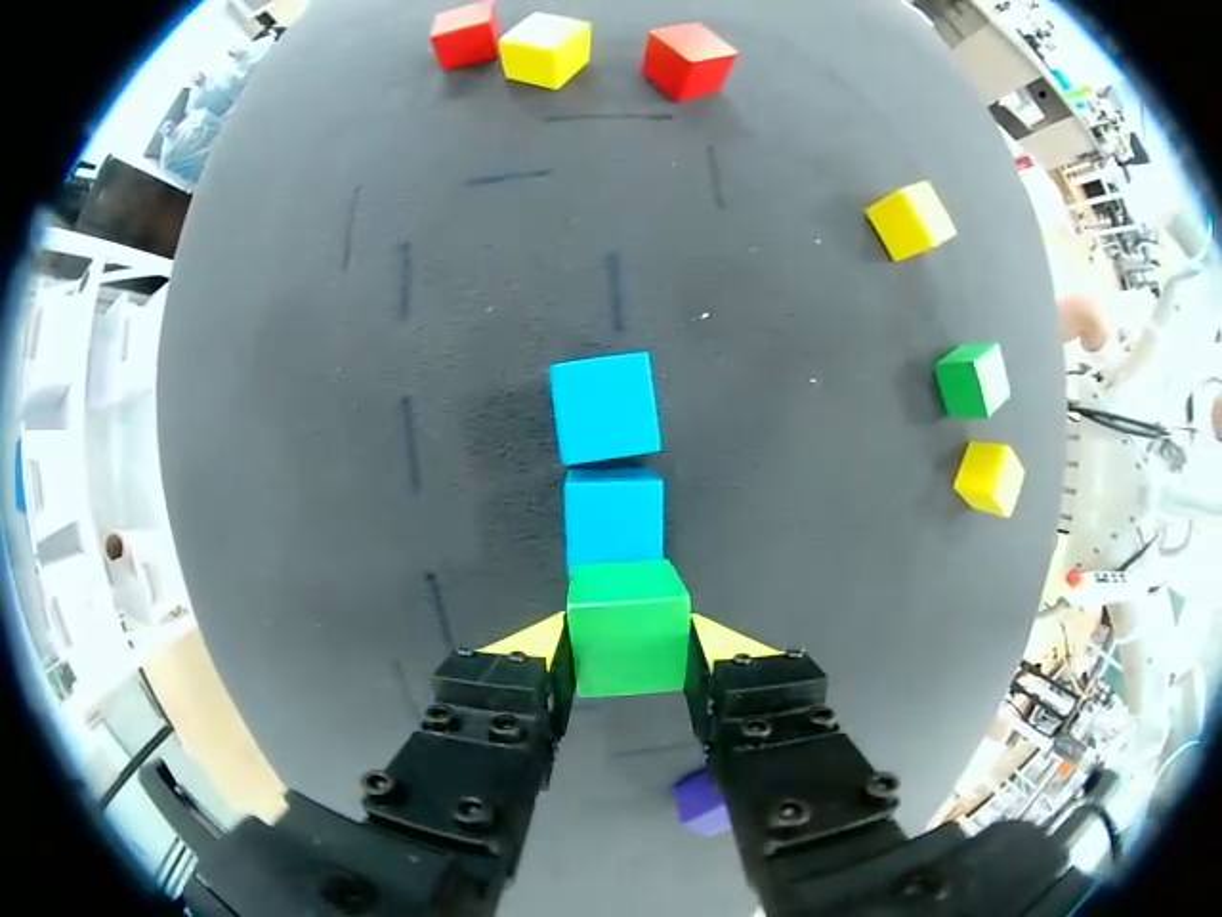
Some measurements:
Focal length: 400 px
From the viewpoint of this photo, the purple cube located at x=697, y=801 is 15.6 cm away.
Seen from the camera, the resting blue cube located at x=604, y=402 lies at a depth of 11.5 cm.
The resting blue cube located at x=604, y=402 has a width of 3.0 cm.
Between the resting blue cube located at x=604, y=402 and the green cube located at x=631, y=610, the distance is 5.8 cm.
